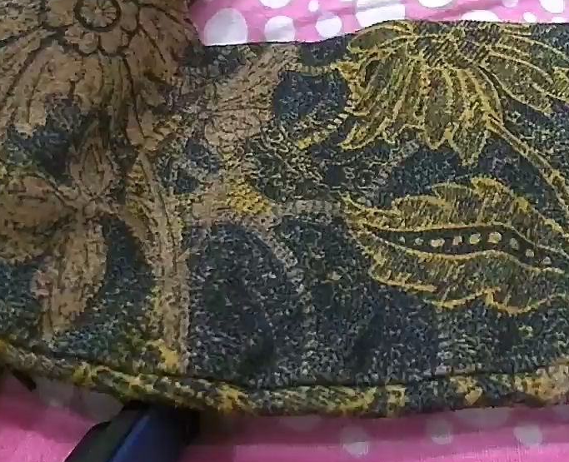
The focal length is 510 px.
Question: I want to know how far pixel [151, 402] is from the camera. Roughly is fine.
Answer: 102 millimeters

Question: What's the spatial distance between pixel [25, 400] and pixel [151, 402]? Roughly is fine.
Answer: 43 millimeters

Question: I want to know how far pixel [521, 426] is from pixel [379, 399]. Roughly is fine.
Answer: 32 millimeters

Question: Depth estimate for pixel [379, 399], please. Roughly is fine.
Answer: 99 millimeters

